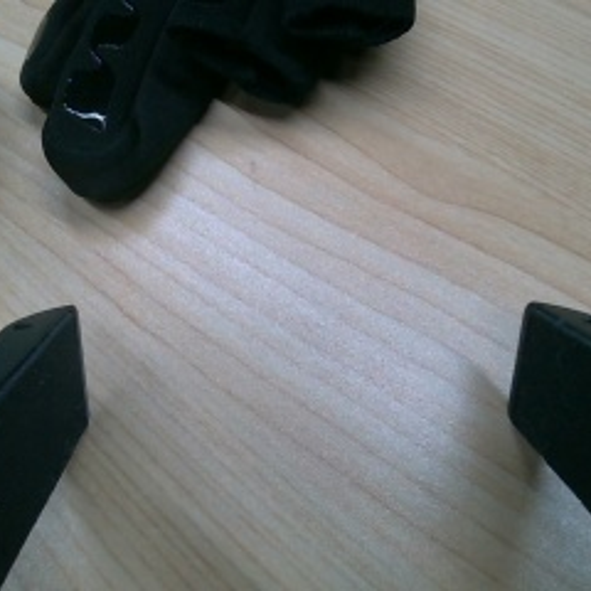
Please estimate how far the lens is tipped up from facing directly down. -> 28°
